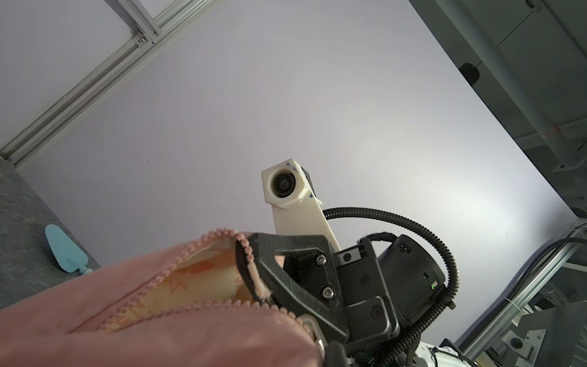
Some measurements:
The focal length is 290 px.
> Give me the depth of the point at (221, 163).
70.2 centimetres
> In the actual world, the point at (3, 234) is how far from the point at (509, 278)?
107.5 centimetres
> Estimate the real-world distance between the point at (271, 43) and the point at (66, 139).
50.6 centimetres
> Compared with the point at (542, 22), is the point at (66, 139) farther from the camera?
No
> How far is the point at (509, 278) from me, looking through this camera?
71.8 centimetres
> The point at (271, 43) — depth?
72.2 centimetres
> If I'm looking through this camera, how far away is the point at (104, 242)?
67.7 centimetres
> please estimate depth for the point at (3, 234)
49.0 centimetres
